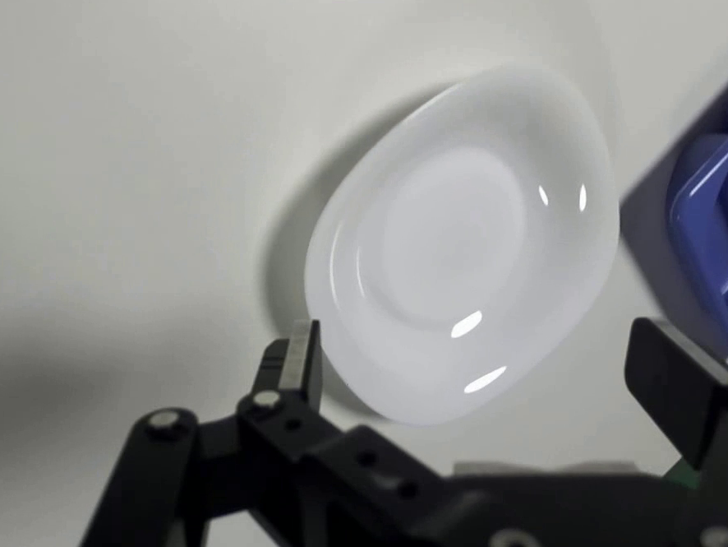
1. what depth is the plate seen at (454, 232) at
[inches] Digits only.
14.4
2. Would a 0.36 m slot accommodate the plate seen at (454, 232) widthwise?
yes
